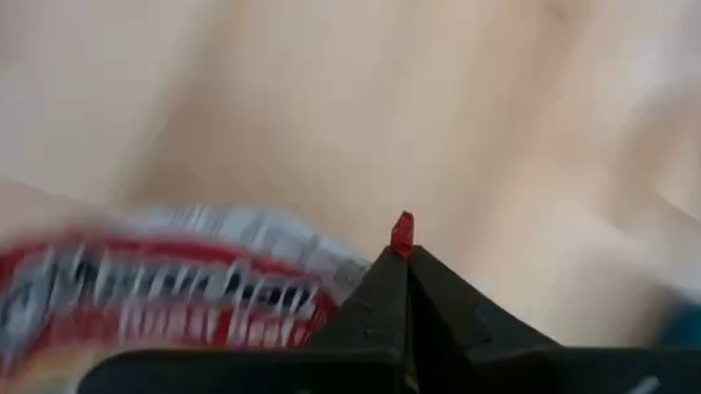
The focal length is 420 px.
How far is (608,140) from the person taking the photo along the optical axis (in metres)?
0.195

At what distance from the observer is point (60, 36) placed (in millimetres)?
129

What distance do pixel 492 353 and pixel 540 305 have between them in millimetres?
164

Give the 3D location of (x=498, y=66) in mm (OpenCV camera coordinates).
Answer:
(63, -55, 172)

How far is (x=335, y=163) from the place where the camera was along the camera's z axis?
0.159 m

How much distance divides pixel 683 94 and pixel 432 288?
8.35 inches

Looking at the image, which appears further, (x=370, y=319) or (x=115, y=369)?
(x=370, y=319)

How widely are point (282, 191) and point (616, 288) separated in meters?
0.182

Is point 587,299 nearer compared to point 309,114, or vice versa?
point 309,114

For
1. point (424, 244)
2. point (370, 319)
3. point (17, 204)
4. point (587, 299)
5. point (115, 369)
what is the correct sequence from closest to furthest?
point (115, 369), point (370, 319), point (17, 204), point (424, 244), point (587, 299)

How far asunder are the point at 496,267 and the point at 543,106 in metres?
0.076

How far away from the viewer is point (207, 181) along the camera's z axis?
0.148 m

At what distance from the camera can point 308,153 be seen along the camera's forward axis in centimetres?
15.6

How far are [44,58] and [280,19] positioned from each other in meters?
0.074

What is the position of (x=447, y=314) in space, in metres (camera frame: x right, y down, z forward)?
(0.016, 0.020, 0.069)

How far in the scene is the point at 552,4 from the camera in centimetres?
17.4

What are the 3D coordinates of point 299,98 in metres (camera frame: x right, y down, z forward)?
(-0.018, -0.036, 0.152)

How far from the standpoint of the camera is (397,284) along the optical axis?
0.265 ft

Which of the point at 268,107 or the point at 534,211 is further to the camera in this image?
the point at 534,211

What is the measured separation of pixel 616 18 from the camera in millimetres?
184

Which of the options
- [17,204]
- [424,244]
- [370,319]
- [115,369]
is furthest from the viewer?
[424,244]

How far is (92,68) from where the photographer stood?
5.24 inches

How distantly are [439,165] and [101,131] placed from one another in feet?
0.404
